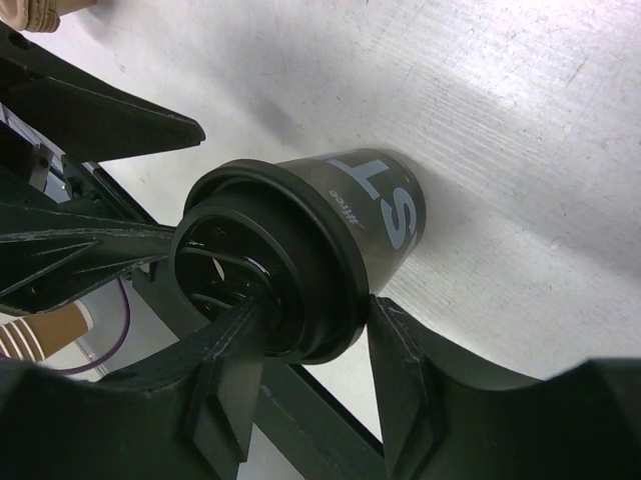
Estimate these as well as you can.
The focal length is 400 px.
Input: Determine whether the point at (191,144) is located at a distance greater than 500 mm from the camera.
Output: no
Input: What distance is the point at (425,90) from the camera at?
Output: ~188 mm
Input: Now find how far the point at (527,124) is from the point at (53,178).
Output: ~562 mm
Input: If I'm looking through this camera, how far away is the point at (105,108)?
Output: ~179 mm
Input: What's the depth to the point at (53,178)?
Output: ~515 mm
